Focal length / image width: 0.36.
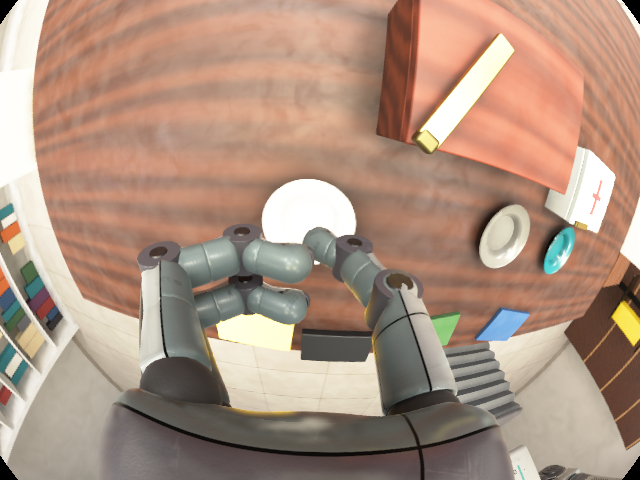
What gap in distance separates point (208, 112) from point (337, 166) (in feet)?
0.50

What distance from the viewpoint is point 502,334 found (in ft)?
1.24

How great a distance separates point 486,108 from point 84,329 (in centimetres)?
408.8

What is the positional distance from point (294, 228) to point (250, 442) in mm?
246

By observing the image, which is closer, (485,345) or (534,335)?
(485,345)

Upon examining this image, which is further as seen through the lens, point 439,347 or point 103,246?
point 103,246

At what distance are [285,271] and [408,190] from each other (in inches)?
8.26

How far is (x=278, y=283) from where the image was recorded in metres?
0.31

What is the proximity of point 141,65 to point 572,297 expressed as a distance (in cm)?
101.2

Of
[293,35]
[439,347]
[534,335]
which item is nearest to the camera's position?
[439,347]

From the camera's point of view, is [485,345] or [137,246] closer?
[137,246]

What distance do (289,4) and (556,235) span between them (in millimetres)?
512

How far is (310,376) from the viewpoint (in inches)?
71.33

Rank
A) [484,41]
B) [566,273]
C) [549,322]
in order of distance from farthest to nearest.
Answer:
[549,322] > [566,273] > [484,41]

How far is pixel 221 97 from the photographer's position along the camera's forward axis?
0.20m

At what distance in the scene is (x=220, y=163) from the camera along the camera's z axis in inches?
9.10

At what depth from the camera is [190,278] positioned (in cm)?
7.2

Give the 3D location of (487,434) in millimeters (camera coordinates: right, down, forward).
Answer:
(29, 34, 23)

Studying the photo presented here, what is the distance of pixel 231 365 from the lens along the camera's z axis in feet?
5.83

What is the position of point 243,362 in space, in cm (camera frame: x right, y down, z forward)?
(-65.7, 105.2, 173.4)

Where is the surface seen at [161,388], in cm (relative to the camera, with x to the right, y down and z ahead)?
(-3.0, 2.8, 3.0)

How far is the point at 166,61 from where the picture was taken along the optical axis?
16.7 centimetres

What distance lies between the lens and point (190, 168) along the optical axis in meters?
0.23
